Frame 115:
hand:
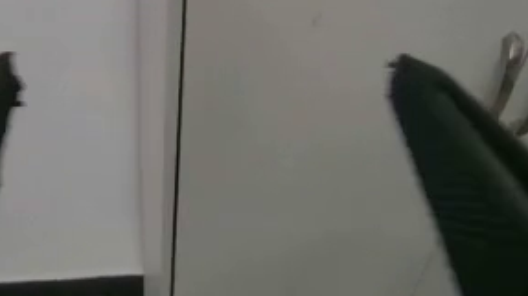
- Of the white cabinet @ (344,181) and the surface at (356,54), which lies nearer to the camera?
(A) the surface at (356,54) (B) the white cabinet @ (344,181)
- A
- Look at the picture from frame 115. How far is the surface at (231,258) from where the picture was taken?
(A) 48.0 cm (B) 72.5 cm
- A
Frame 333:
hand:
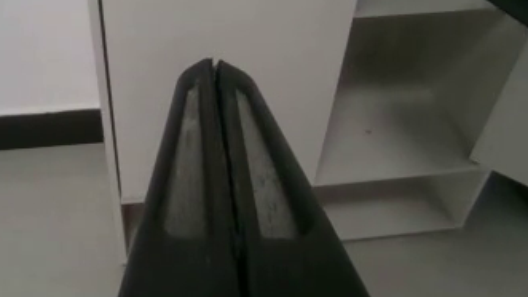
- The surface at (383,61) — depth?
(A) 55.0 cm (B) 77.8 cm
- B
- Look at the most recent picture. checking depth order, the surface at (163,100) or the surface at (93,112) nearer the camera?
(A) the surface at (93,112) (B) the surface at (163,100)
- B
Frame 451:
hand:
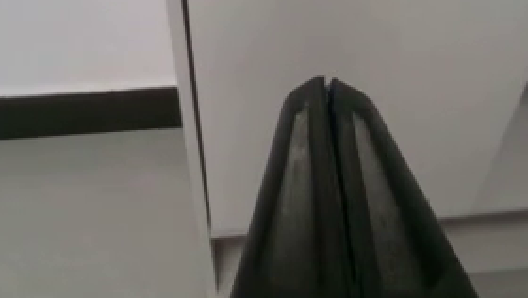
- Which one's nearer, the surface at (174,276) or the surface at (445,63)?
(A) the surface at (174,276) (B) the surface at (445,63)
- B
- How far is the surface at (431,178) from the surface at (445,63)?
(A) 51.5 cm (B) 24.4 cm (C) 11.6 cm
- C
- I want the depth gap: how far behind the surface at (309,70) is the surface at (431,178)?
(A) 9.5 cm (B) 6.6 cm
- A
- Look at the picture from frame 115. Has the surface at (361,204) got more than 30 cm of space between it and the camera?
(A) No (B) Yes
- B
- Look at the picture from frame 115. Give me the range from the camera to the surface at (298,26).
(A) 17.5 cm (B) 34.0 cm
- B
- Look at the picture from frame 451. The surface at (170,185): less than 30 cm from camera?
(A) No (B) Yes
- A
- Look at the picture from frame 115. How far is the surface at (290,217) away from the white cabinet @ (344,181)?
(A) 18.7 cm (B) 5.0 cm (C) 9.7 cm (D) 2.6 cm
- B
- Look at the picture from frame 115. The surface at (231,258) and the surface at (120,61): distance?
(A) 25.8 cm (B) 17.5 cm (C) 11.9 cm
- A
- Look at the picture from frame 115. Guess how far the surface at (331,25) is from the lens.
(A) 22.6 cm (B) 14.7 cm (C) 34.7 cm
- C
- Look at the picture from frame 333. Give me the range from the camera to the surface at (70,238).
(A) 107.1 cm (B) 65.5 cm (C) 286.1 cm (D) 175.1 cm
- B
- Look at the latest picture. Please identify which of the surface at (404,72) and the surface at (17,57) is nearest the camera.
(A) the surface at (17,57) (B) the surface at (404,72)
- B
